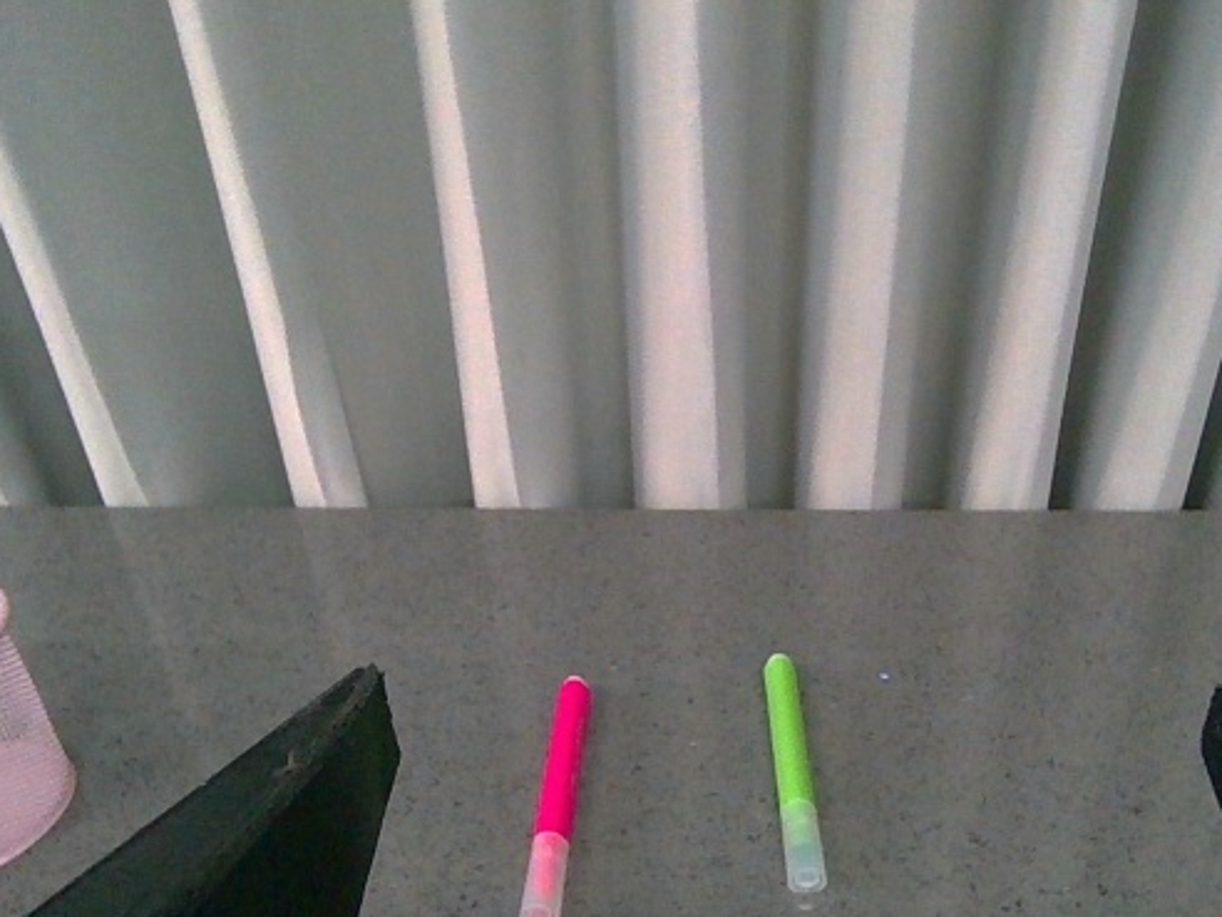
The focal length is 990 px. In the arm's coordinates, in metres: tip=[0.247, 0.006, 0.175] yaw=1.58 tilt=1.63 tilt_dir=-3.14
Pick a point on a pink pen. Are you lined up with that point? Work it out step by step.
Pink pen: at (560, 784)
Going straight down, the gripper lands: below the picture
Error right in the picture ≈ -0.077 m
Error up in the picture ≈ 0.249 m
Picture right, in the arm's axes = (cos(yaw), sin(yaw)) = (cos(1.58), sin(1.58)) = (-0.009, 1.000)
Picture up, in the arm's axes = (-sin(yaw), cos(yaw)) = (-1.000, -0.009)
Move = error right × picture right + error up × picture up = -0.077 × (-0.009, 1.000) + 0.249 × (-1.000, -0.009) = (-0.248, -0.079) m
Target = tip + move = (0.247, 0.006) + (-0.248, -0.079) = (-0.001, -0.073) m
Distance to move = √((-0.248)² + (-0.079)²) = 0.260 m
Lined up (within 0.02 m)? 0.260 ≥ 0.02, so no
